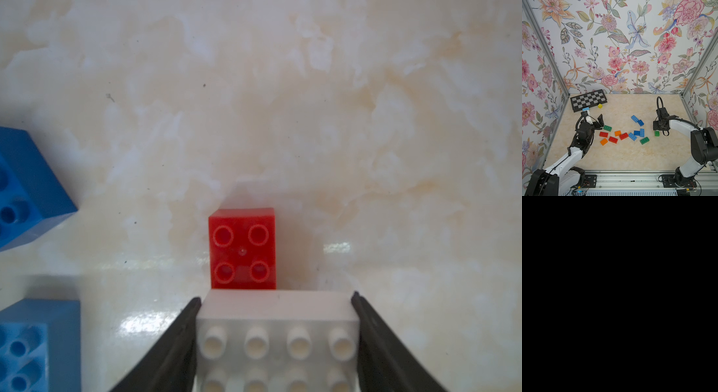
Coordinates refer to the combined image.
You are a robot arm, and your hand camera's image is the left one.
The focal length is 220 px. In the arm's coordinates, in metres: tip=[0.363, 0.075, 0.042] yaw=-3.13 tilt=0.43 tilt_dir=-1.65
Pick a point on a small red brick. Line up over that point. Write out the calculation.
Small red brick: pixel (241, 248)
Where the gripper would land: (278, 315)
Offset right in the picture ≈ -0.017 m
Offset up in the picture ≈ 0.025 m
Picture right, in the arm's axes = (cos(yaw), sin(yaw)) = (cos(-3.13), sin(-3.13)) = (-1.000, -0.012)
Picture up, in the arm's axes = (-sin(yaw), cos(yaw)) = (0.012, -1.000)
Move = offset right * picture right + offset up * picture up = -0.017 * (-1.000, -0.012) + 0.025 * (0.012, -1.000) = (0.017, -0.025) m
Target = tip + move = (0.363, 0.075) + (0.017, -0.025) = (0.380, 0.050) m
Distance to move = sqrt(0.017^2 + (-0.025)^2) = 0.030 m
Already lined up (within 0.02 m)? 0.030 >= 0.02, so no
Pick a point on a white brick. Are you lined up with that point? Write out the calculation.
White brick: pixel (278, 335)
Where the gripper would land: (278, 315)
Offset right in the picture ≈ -0.001 m
Offset up in the picture ≈ 0.005 m (measured in the arm's xy plane; from this camera angle, the point appears below the landing spot)
Picture right, in the arm's axes = (cos(yaw), sin(yaw)) = (cos(-3.13), sin(-3.13)) = (-1.000, -0.012)
Picture up, in the arm's axes = (-sin(yaw), cos(yaw)) = (0.012, -1.000)
Move = offset right * picture right + offset up * picture up = -0.001 * (-1.000, -0.012) + 0.005 * (0.012, -1.000) = (0.001, -0.005) m
Target = tip + move = (0.363, 0.075) + (0.001, -0.005) = (0.364, 0.070) m
Distance to move = sqrt(0.001^2 + (-0.005)^2) = 0.005 m
Lined up (within 0.02 m)? 0.005 < 0.02, so yes
